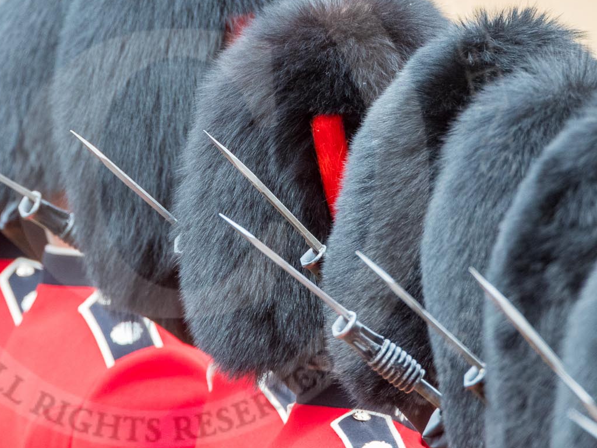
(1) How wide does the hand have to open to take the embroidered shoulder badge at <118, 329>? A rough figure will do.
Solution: 6 cm
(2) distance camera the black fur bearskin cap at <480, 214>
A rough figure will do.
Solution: 160 cm
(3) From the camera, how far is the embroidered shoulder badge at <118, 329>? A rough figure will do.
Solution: 214 cm
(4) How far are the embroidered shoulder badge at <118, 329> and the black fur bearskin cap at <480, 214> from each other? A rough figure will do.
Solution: 64 cm
